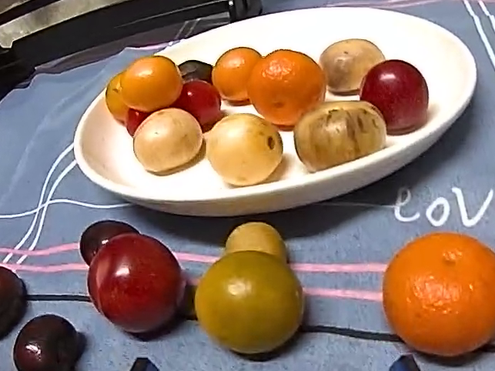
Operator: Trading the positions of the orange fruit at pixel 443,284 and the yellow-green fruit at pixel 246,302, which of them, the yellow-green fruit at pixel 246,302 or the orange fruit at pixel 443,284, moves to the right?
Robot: the yellow-green fruit
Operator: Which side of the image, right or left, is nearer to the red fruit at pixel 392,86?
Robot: right
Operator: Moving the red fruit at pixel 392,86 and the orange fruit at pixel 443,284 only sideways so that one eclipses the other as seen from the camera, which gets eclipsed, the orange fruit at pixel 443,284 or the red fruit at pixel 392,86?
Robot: the red fruit
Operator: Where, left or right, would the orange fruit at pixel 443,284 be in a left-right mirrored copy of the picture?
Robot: left
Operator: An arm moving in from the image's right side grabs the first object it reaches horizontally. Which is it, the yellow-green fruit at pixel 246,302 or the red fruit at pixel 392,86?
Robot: the red fruit
